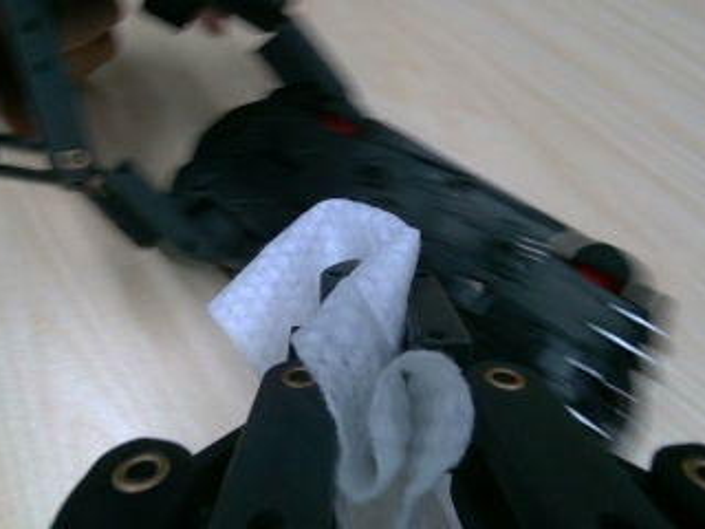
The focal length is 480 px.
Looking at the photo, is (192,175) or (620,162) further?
(620,162)

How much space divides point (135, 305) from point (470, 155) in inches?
5.52

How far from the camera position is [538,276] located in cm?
12.2

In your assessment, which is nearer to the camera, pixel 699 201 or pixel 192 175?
pixel 192 175

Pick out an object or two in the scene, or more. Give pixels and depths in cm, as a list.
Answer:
- crumpled white wet wipe (355,320): 7.5 cm

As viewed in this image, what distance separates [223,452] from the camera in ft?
0.21

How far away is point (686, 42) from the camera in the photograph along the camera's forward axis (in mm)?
245

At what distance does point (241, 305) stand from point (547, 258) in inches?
3.04

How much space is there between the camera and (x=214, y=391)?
0.14 meters

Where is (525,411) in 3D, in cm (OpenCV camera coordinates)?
(2.3, 1.9, 6.4)

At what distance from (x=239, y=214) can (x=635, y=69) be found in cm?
20.6

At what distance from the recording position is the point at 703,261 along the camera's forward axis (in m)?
0.17

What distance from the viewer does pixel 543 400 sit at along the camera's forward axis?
0.07 meters

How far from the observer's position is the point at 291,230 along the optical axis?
0.294 ft

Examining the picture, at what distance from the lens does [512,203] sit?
13.1cm

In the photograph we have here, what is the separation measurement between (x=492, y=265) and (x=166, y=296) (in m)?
0.10

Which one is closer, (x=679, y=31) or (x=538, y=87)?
(x=538, y=87)

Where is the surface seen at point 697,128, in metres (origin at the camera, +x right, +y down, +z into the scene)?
(0.147, -0.058, 0.211)
